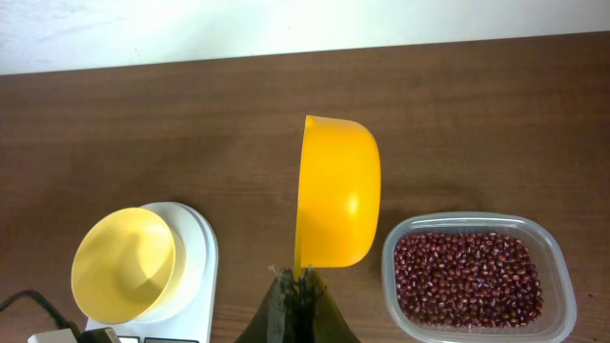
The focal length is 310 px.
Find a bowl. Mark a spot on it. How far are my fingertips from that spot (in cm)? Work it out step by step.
Where the fingertips would meet: pixel (301, 284), depth: about 9.5 cm
Bowl: pixel (549, 329), depth: about 26.7 cm
Forward = object depth - fingertip depth = 26.7 - 9.5 = 17.2 cm
Right of the fingertips: about 21.5 cm
Down from the fingertips: about 10.3 cm
Distance = sqrt(forward^2 + right^2 + down^2) = sqrt(17.2^2 + 21.5^2 + 10.3^2) = 29.4 cm
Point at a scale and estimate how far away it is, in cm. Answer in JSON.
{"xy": [181, 323], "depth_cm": 35.3}
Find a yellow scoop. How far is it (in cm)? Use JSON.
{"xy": [339, 176], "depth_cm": 10.6}
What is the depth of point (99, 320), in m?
0.307
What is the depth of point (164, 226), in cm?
36.1
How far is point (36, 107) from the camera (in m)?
0.547
